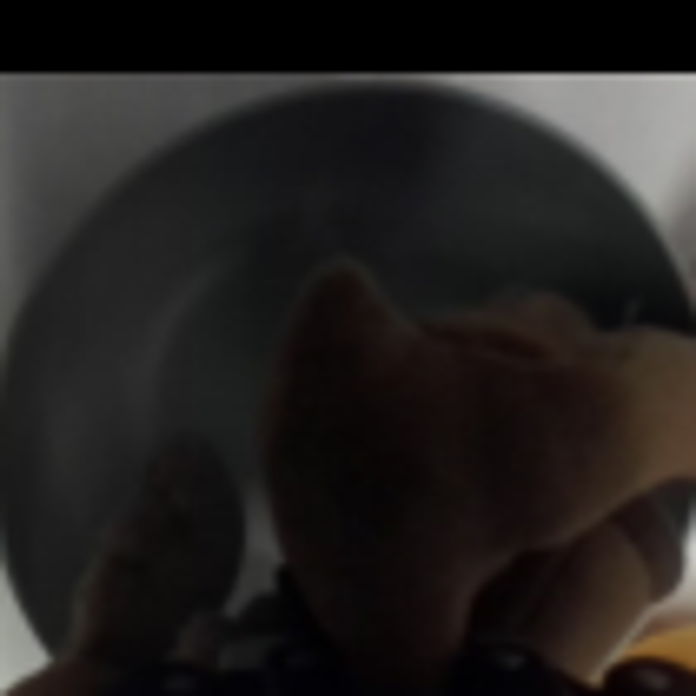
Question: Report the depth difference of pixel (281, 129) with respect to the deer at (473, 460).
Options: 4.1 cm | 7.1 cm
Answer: 7.1 cm

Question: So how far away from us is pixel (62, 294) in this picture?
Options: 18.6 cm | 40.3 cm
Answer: 18.6 cm

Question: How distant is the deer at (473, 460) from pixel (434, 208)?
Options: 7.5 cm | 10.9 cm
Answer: 10.9 cm

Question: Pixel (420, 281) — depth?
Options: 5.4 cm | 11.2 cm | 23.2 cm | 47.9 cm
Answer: 23.2 cm

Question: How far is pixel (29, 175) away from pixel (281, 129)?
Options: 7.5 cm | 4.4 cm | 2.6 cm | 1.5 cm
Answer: 7.5 cm

